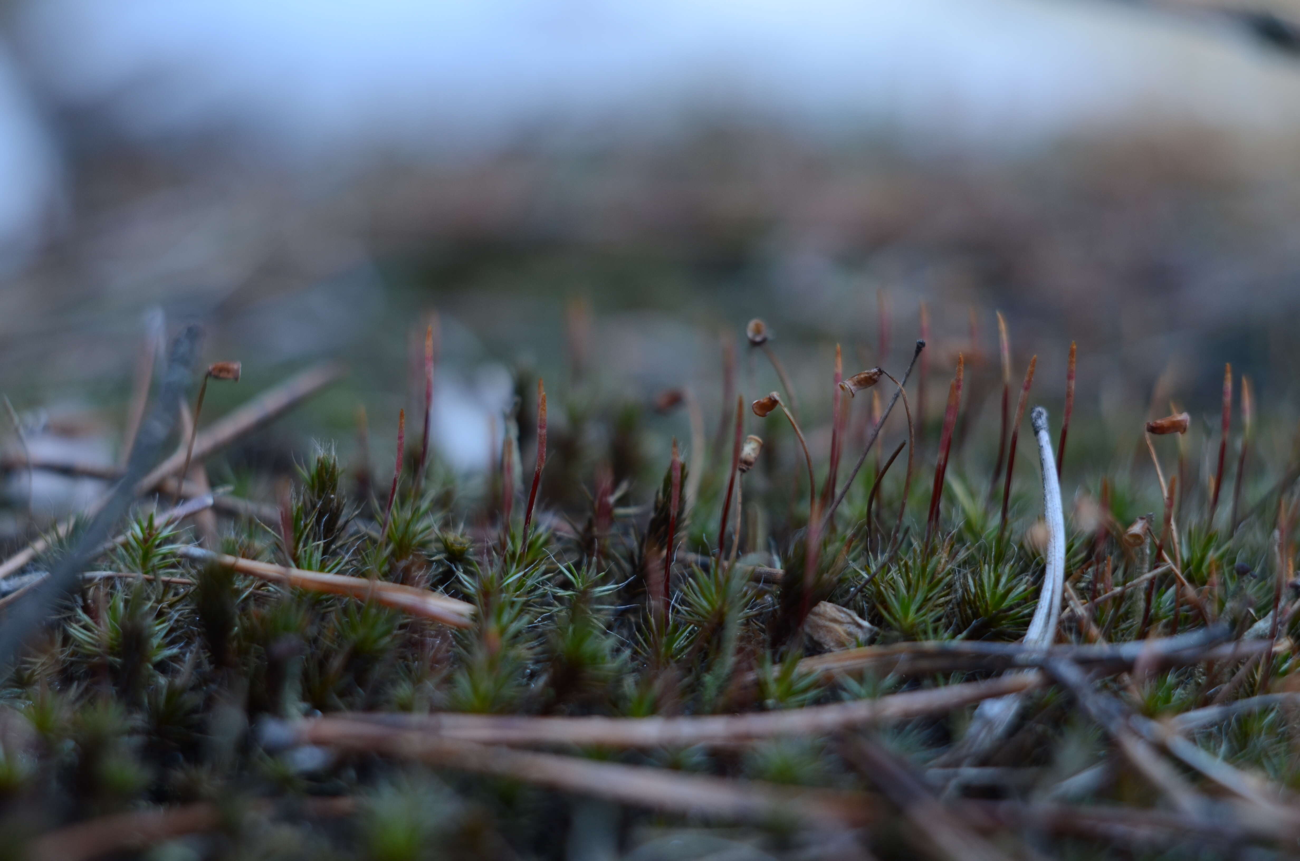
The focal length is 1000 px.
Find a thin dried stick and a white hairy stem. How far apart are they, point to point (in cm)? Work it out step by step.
Thin dried stick: pixel (685, 723), depth ≈ 6.6 cm
White hairy stem: pixel (1044, 610), depth ≈ 7.6 cm
Offset in the image plane ≈ 2.8 cm
Depth offset = 7.6 − 6.6 = 1.0 cm
Straight-line distance = √(offset in the image plane² + depth offset²) = √(2.8² + 1.0²) = 3.0 cm
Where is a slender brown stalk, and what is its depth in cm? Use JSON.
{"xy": [605, 776], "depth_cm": 6.3}
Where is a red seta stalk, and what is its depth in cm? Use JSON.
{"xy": [1005, 402], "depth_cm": 8.8}
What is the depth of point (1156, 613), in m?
0.081
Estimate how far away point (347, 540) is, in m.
0.086
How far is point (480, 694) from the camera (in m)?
0.067
